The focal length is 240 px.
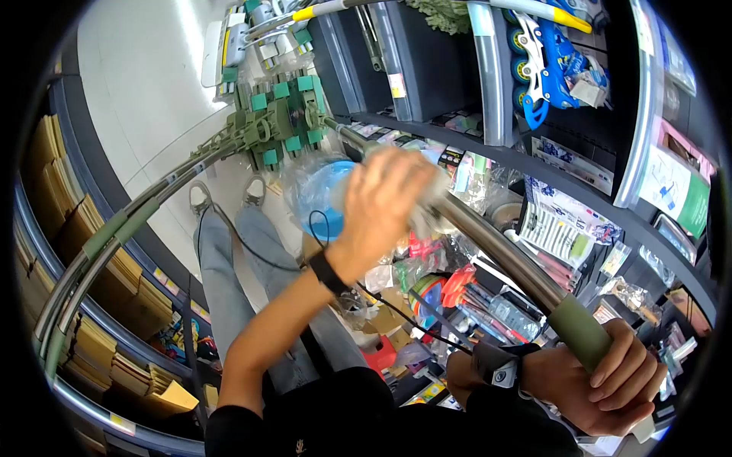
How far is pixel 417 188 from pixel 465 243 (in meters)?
0.791

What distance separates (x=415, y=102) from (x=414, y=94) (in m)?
0.027

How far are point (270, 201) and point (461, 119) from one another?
1.036m

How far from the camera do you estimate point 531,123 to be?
1.188 ft

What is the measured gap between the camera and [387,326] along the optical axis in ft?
5.377

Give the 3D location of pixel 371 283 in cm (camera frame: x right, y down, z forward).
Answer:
(0.8, 31.7, 133.6)

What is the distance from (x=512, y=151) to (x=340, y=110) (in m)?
0.754

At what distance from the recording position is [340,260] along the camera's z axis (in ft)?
0.945

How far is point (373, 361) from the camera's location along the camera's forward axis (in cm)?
221.7

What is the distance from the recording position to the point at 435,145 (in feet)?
1.840

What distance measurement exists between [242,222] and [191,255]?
1.210 ft

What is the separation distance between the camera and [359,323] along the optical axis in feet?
4.786

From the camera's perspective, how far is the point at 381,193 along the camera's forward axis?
24.5 centimetres

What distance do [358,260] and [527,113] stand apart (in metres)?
0.437

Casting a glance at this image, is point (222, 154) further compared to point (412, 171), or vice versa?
point (222, 154)

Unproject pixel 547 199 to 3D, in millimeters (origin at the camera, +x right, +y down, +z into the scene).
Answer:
(425, -69, 443)

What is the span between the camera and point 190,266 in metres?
0.869

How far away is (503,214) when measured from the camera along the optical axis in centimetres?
83.4

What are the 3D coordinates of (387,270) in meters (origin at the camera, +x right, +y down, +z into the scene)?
(0.095, 0.244, 1.349)
